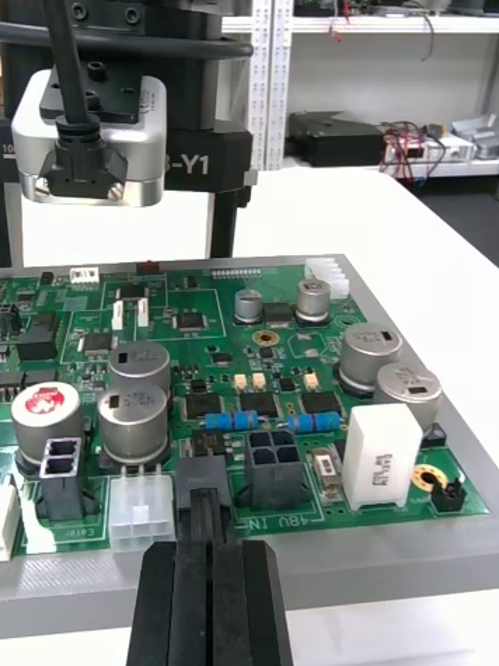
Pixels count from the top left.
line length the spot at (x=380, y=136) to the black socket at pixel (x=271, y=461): 2546 millimetres
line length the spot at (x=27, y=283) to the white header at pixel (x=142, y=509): 139 millimetres
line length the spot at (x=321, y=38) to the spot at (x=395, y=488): 2693 millimetres
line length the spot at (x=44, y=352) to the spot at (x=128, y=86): 91 millimetres
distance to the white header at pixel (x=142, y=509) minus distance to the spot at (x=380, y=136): -2317 millimetres
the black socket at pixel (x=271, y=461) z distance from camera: 136 millimetres
